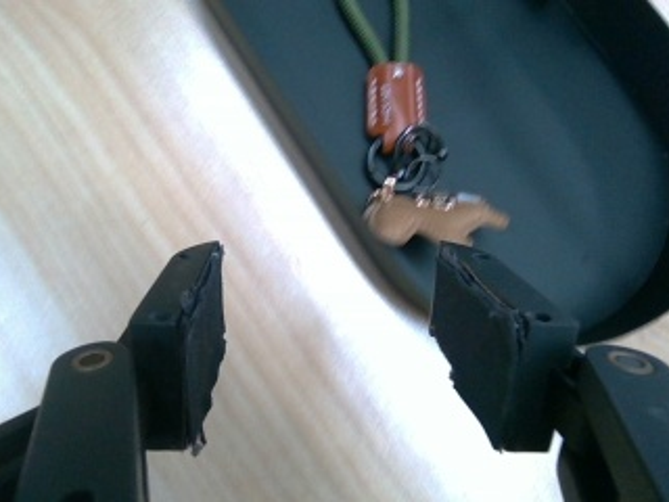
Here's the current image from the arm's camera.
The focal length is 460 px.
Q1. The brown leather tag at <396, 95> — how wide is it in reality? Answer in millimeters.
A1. 27 mm.

